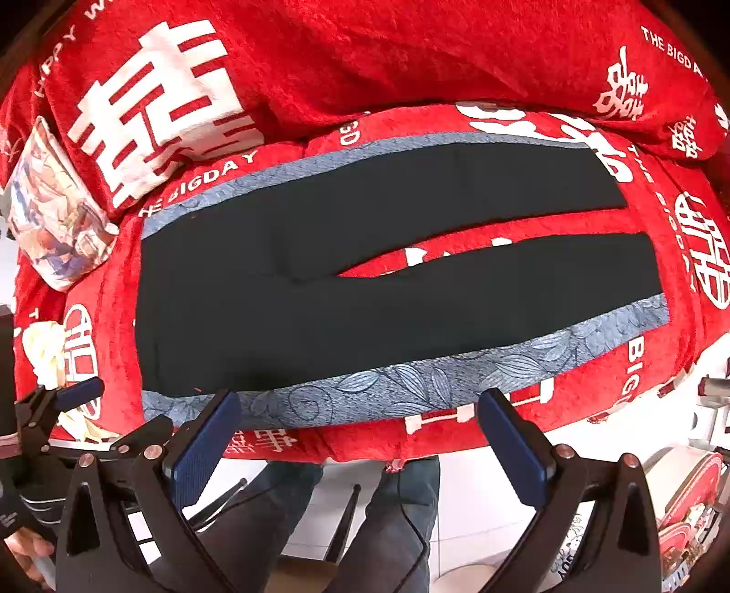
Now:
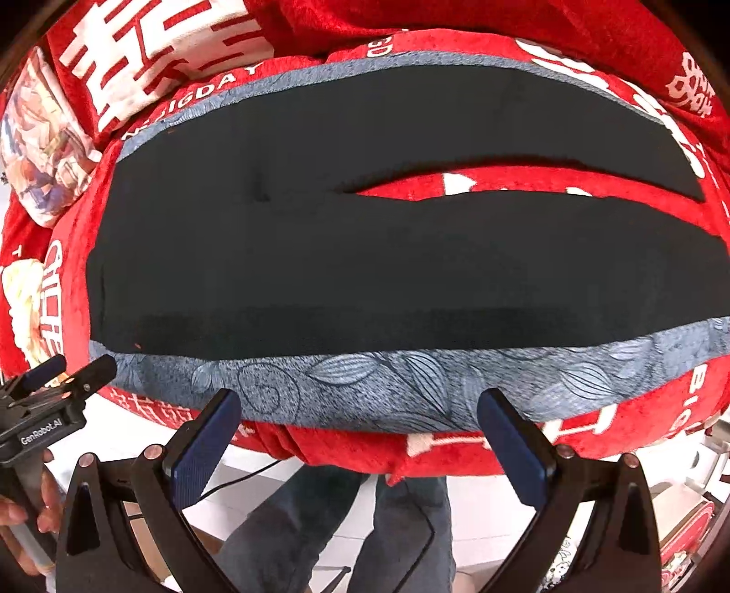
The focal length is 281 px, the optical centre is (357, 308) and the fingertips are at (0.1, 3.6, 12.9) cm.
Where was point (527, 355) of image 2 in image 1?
[470, 356]
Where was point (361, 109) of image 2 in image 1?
[345, 202]
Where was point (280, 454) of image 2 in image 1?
[317, 455]
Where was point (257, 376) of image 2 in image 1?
[302, 395]
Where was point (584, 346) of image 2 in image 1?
[510, 344]
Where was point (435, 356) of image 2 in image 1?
[412, 365]
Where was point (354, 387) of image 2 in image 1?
[366, 391]
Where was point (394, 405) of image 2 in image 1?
[393, 399]
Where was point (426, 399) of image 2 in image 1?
[411, 392]
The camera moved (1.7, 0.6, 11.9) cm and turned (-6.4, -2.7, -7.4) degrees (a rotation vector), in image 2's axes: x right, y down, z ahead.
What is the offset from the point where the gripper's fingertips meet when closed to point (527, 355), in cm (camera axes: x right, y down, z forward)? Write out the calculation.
Same point in image 1: (470, 356)
Lens distortion: too large to triangulate
Depth by eye ≈ 15.6 cm
Right of the camera ≈ 11.0 cm
Down from the camera ≈ 3.0 cm
Offset = (right, down, depth) − fingertips = (11.0, 3.0, 15.6) − (0.1, 3.6, 12.9) = (10.9, -0.6, 2.7) cm
If I closed now, would that point be between the fingertips? no
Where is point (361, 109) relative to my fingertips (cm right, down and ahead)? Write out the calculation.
Same point in image 1: (345, 202)
Lens distortion: too large to triangulate
Depth by eye ≈ 20.5 cm
Right of the camera ≈ 0.4 cm
Down from the camera ≈ -17.8 cm
Offset = (right, down, depth) − fingertips = (0.4, -17.8, 20.5) − (0.1, 3.6, 12.9) = (0.3, -21.4, 7.6) cm
If I closed now, would that point be between the fingertips? no
